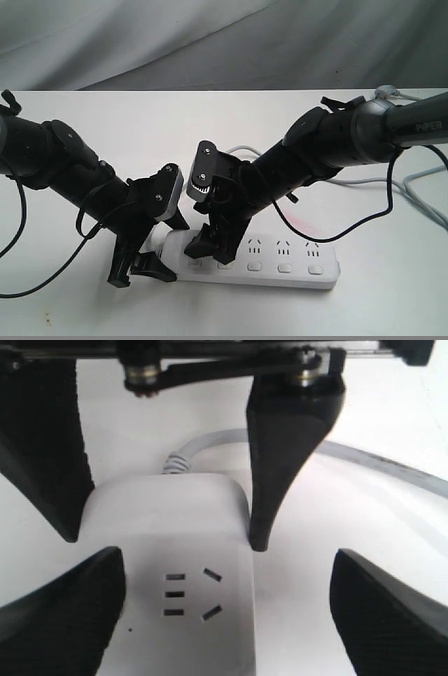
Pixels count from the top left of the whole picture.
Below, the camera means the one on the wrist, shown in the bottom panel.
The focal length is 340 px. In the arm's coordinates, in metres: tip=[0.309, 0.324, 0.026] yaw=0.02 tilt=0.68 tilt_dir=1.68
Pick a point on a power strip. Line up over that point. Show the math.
Power strip: at (175, 522)
Where the gripper would land: (228, 591)
Gap right in the image ≈ -0.021 m
Gap up in the image ≈ 0.027 m
Image right, in the arm's axes = (cos(yaw), sin(yaw)) = (cos(0.02), sin(0.02)) = (1.000, 0.020)
Image up, in the arm's axes = (-sin(yaw), cos(yaw)) = (-0.020, 1.000)
Move = gap right × image right + gap up × image up = -0.021 × (1.000, 0.020) + 0.027 × (-0.020, 1.000) = (-0.022, 0.027) m
Target = tip + move = (0.309, 0.324) + (-0.022, 0.027) = (0.287, 0.351) m
Length of the move = √((-0.022)² + 0.027²) = 0.035 m
Already lined up (within 0.02 m)? 0.035 ≥ 0.02, so no
